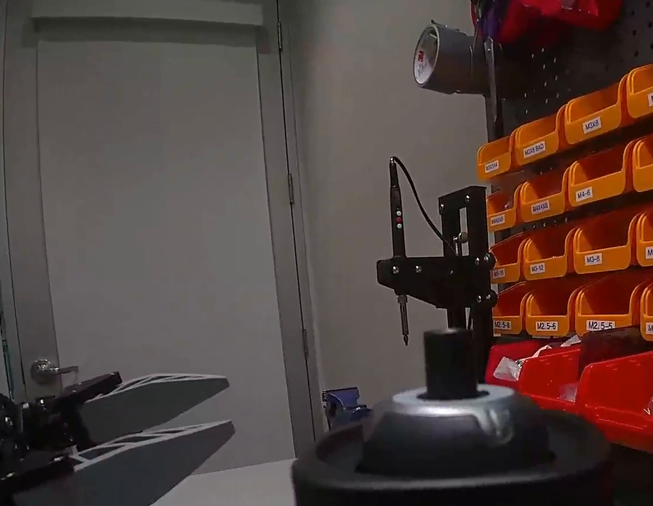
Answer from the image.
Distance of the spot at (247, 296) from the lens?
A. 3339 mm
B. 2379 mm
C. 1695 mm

B

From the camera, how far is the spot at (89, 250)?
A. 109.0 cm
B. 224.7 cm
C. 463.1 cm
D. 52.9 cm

B

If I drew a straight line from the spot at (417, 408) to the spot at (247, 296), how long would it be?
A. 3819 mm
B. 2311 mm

B

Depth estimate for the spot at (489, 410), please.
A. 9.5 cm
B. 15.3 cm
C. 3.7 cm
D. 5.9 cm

A

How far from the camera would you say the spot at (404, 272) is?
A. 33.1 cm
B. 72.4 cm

B

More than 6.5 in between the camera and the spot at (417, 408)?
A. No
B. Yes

A

